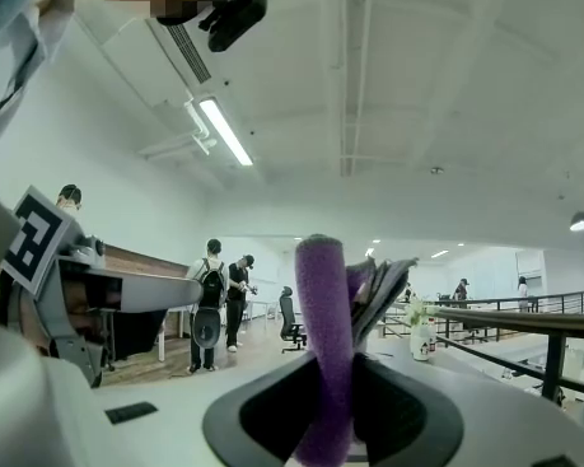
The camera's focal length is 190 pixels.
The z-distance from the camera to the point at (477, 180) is 283 cm.
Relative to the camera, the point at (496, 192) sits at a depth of 264 cm.
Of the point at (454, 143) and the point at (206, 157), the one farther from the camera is the point at (206, 157).
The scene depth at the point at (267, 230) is 380 cm.
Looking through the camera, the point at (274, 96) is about 232 cm away.
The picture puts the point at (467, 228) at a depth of 277 cm.
